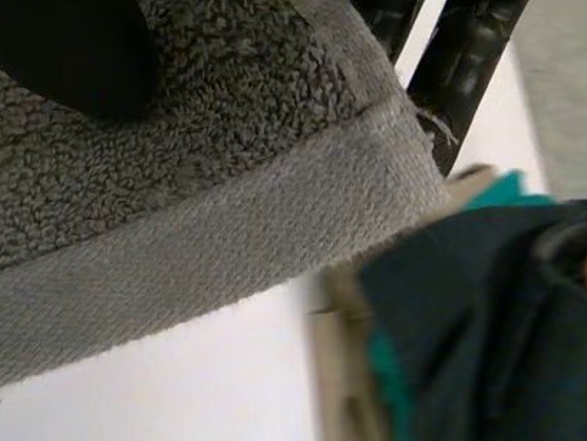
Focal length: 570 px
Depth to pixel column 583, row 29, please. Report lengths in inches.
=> 22.3
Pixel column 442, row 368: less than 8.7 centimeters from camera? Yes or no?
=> no
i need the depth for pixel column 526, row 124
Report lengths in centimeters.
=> 60.5
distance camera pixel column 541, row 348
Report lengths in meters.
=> 0.202
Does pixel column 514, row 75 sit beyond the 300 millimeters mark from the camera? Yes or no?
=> yes
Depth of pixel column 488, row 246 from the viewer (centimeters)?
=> 22.1
